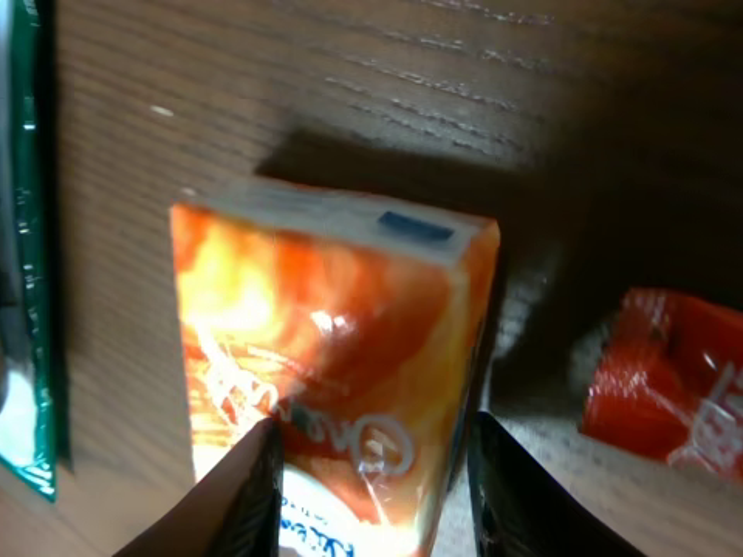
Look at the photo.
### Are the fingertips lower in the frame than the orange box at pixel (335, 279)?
Yes.

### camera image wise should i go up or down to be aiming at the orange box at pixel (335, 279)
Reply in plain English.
Looks like up.

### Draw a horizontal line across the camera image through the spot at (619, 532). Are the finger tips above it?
Yes.

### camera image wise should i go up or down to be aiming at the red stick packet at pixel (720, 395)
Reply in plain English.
Looks like up.

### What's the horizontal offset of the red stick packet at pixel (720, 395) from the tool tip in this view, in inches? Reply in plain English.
2 inches to the right, approximately.

